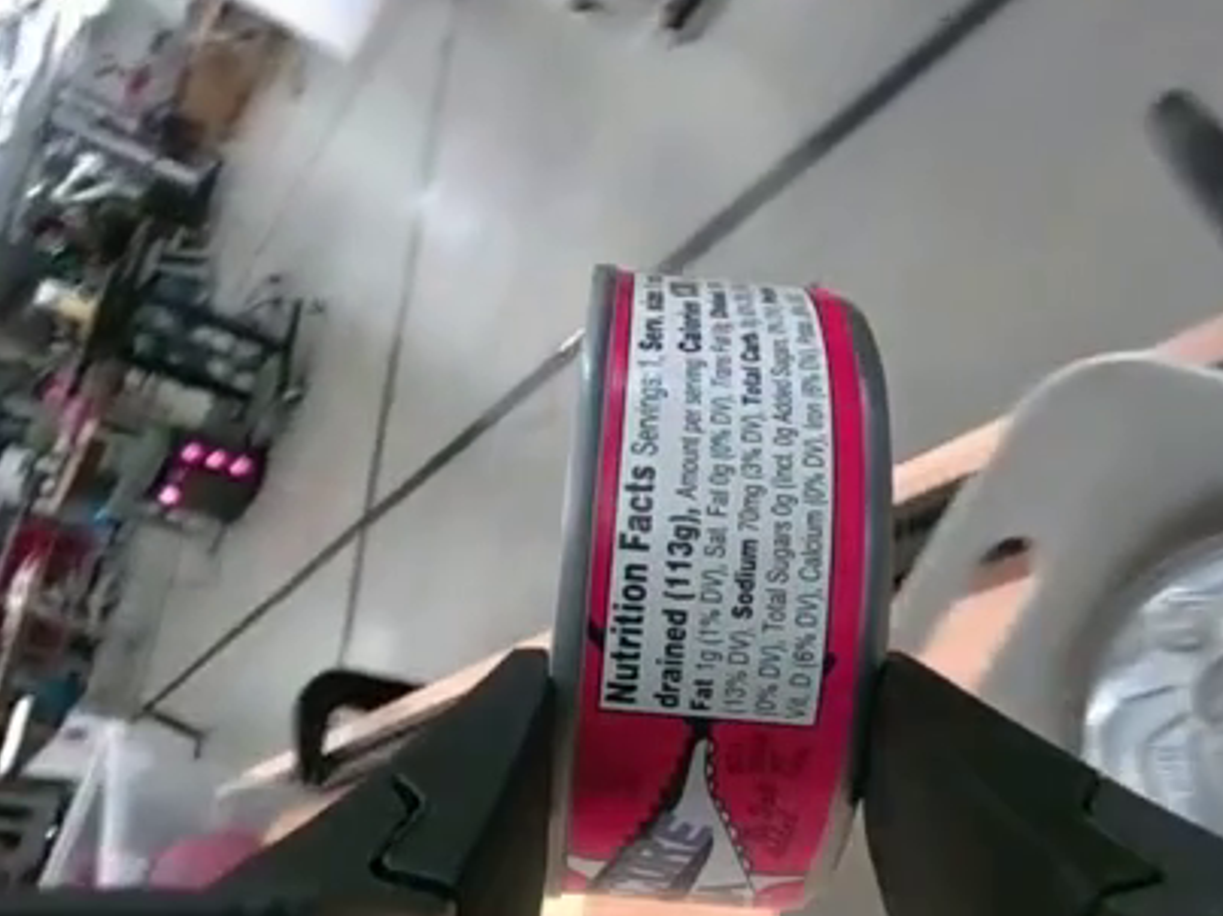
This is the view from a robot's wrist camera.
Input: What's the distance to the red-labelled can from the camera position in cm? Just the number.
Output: 9.8
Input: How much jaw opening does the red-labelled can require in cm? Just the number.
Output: 3.3
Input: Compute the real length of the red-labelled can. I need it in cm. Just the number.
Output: 6.8
